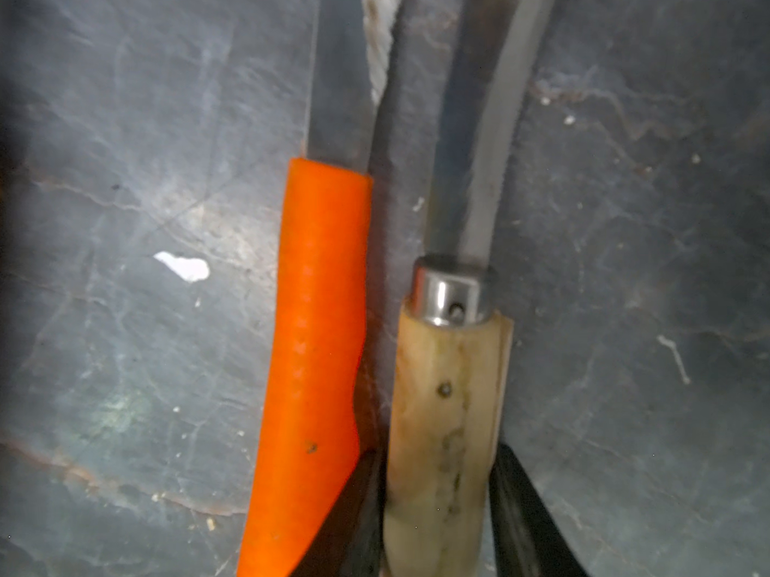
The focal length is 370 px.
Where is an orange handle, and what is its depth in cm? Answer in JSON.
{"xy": [307, 456], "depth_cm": 7.6}
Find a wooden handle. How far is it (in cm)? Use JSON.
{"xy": [423, 456], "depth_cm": 7.4}
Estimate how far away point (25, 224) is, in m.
0.078
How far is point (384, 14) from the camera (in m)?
0.068
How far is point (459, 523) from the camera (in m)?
0.078
